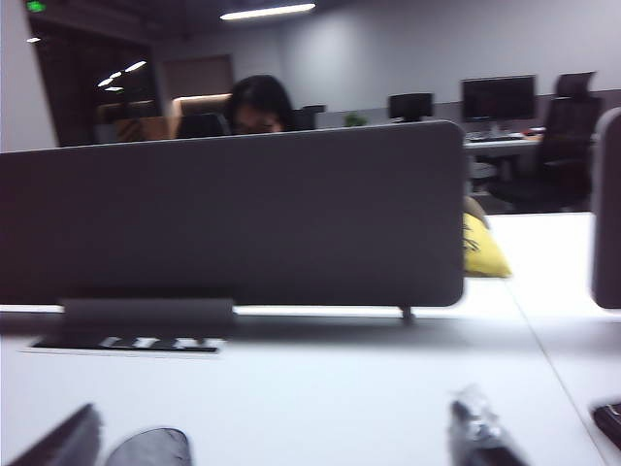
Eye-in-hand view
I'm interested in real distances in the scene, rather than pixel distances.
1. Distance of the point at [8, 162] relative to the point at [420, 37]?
~153.9 inches
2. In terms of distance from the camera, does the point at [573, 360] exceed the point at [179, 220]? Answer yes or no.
No
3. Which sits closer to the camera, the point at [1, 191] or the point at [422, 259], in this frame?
The point at [422, 259]
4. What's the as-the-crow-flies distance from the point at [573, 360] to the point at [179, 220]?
~27.2 inches
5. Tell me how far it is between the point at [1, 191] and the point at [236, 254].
~19.3 inches
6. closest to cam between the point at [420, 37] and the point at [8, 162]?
The point at [8, 162]
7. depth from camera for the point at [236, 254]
~32.3 inches
